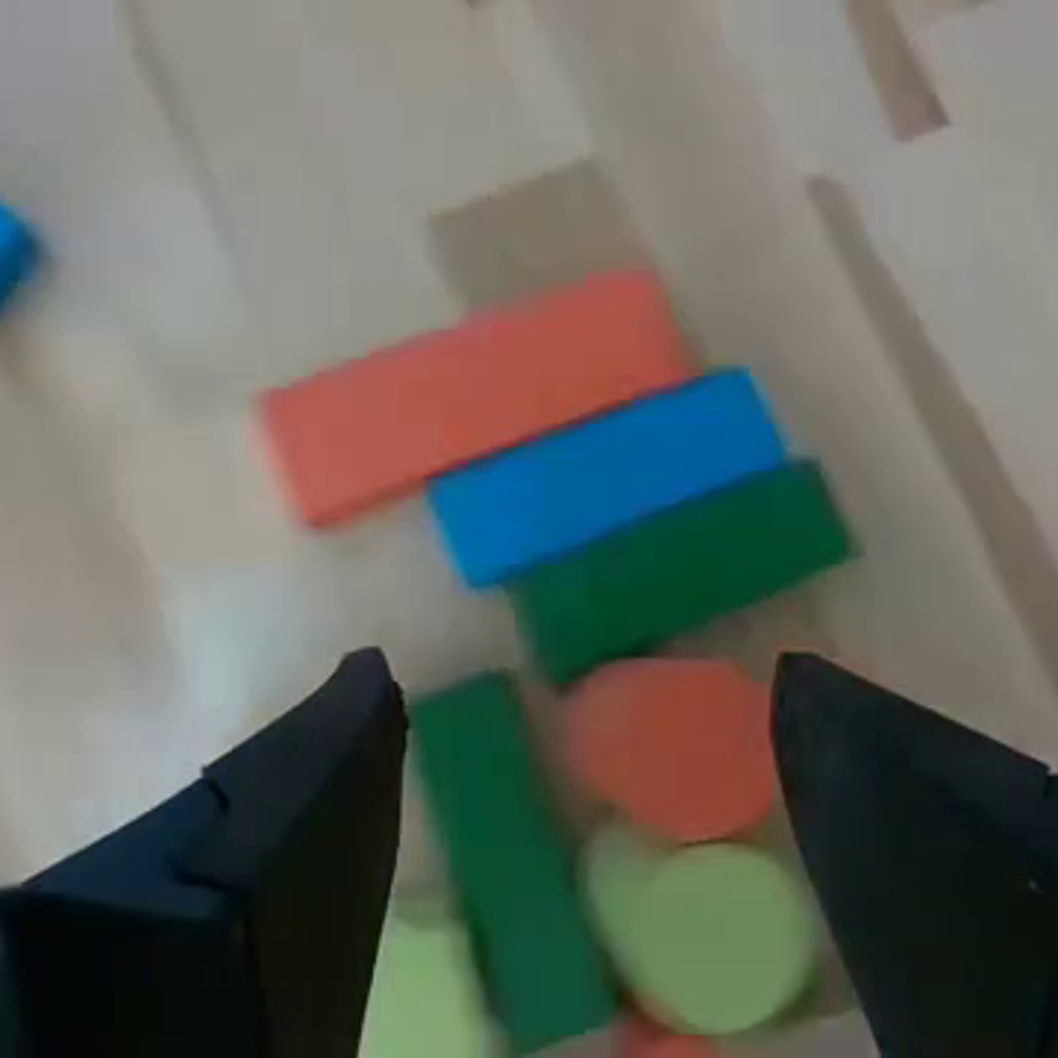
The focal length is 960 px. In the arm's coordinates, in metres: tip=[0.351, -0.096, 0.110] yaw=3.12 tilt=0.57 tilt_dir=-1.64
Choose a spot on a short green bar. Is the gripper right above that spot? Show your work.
Short green bar: pixel (506, 853)
Going straight down, the gripper lands at: (536, 726)
Gap right in the image ≈ -0.006 m
Gap up in the image ≈ -0.026 m
Image right, in the arm's axes = (cos(yaw), sin(yaw)) = (cos(3.12), sin(3.12)) = (-1.000, 0.022)
Image up, in the arm's axes = (-sin(yaw), cos(yaw)) = (-0.022, -1.000)
Move = gap right × image right + gap up × image up = -0.006 × (-1.000, 0.022) + (-0.026) × (-0.022, -1.000) = (0.007, 0.026) m
New position = tip + move = (0.351, -0.096) + (0.007, 0.026) = (0.358, -0.070) m
Distance to move = √(0.007² + 0.026²) = 0.027 m
Lined up (within 0.02 m)? 0.027 ≥ 0.02, so no
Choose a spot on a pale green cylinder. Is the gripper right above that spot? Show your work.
Pale green cylinder: pixel (709, 938)
Going straight down, the gripper lands at: (536, 726)
Gap right in the image ≈ 0.025 m
Gap up in the image ≈ -0.034 m
Image right, in the arm's axes = (cos(yaw), sin(yaw)) = (cos(3.12), sin(3.12)) = (-1.000, 0.022)
Image up, in the arm's axes = (-sin(yaw), cos(yaw)) = (-0.022, -1.000)
Move = gap right × image right + gap up × image up = 0.025 × (-1.000, 0.022) + (-0.034) × (-0.022, -1.000) = (-0.024, 0.035) m
New position = tip + move = (0.351, -0.096) + (-0.024, 0.035) = (0.327, -0.061) m
Distance to move = √((-0.024)² + 0.035²) = 0.042 m
Lined up (within 0.02 m)? 0.042 ≥ 0.02, so no
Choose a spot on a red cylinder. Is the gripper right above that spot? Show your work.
Red cylinder: pixel (668, 745)
Going straight down, the gripper lands at: (536, 726)
Gap right in the image ≈ 0.018 m
Gap up in the image ≈ -0.005 m
Image right, in the arm's axes = (cos(yaw), sin(yaw)) = (cos(3.12), sin(3.12)) = (-1.000, 0.022)
Image up, in the arm's axes = (-sin(yaw), cos(yaw)) = (-0.022, -1.000)
Move = gap right × image right + gap up × image up = 0.018 × (-1.000, 0.022) + (-0.005) × (-0.022, -1.000) = (-0.018, 0.005) m
New position = tip + move = (0.351, -0.096) + (-0.018, 0.005) = (0.333, -0.091) m
Distance to move = √((-0.018)² + 0.005²) = 0.019 m
Lined up (within 0.02 m)? 0.019 < 0.02, so yes
